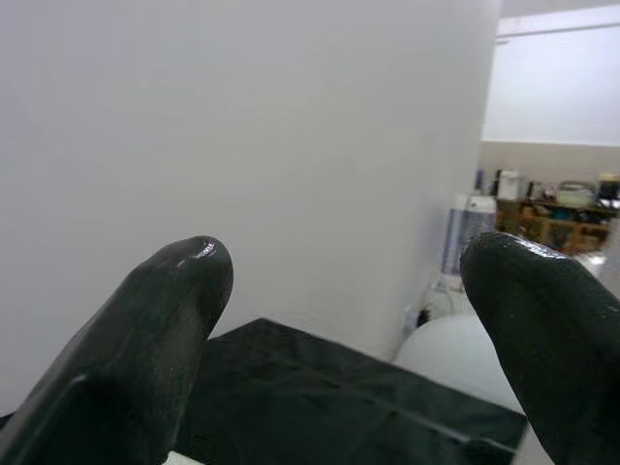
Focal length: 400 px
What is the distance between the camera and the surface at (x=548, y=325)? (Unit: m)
The depth is 0.069 m.

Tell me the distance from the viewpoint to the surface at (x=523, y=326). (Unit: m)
Around 0.076 m.

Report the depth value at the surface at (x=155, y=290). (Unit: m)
Estimated at 0.069 m.

